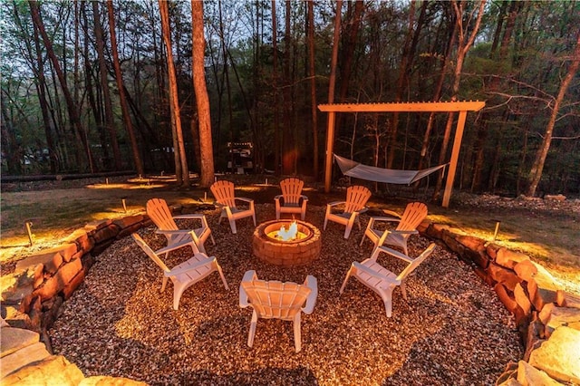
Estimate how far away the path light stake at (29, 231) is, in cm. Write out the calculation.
Endpoints: (28, 220), (31, 246)
Actual span ≈ 29.7 cm
Span in the image = sqrt((31 - 28)^2 + (246 - 220)^2) = 26 px
Focal length ≈ 250 px
Depth = focal length * actual span / span in the image = 250 * 29.7 / 26 = 285.6 cm
